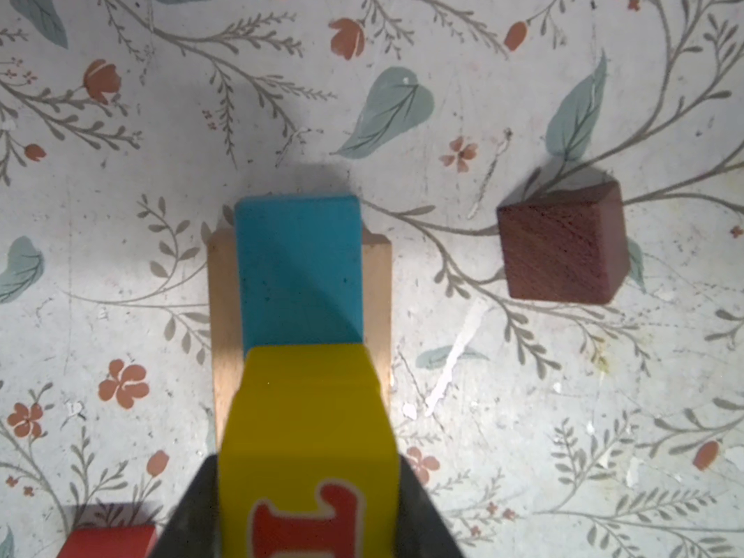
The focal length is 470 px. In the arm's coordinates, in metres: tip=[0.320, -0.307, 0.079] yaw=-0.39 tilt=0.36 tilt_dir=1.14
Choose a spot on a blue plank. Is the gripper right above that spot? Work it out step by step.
Blue plank: at (299, 266)
Going straight down, the gripper lands at: (298, 486)
Gap right in the image ≈ 0.001 m
Gap up in the image ≈ 0.037 m
Image right, in the arm's axes = (cos(yaw), sin(yaw)) = (cos(-0.39), sin(-0.39)) = (0.925, -0.380)
Image up, in the arm's axes = (-sin(yaw), cos(yaw)) = (0.380, 0.925)
Move = gap right * image right + gap up * image up = 0.001 * (0.925, -0.380) + 0.037 * (0.380, 0.925) = (0.015, 0.034) m
Target = tip + move = (0.320, -0.307) + (0.015, 0.034) = (0.335, -0.273) m
Distance to move = sqrt(0.015^2 + 0.034^2) = 0.037 m
Lined up (within 0.02 m)? 0.037 >= 0.02, so no
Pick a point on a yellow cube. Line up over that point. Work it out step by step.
Yellow cube: at (308, 477)
Going straight down, the gripper lands at: (298, 486)
Gap right in the image ≈ 0.002 m
Gap up in the image ≈ 0.015 m
Image right, in the arm's axes = (cos(yaw), sin(yaw)) = (cos(-0.39), sin(-0.39)) = (0.925, -0.380)
Image up, in the arm's axes = (-sin(yaw), cos(yaw)) = (0.380, 0.925)
Move = gap right * image right + gap up * image up = 0.002 * (0.925, -0.380) + 0.015 * (0.380, 0.925) = (0.008, 0.013) m
Target = tip + move = (0.320, -0.307) + (0.008, 0.013) = (0.328, -0.294) m
Distance to move = sqrt(0.008^2 + 0.013^2) = 0.015 m
Lined up to begin with (within 0.02 m)? 0.015 < 0.02, so yes
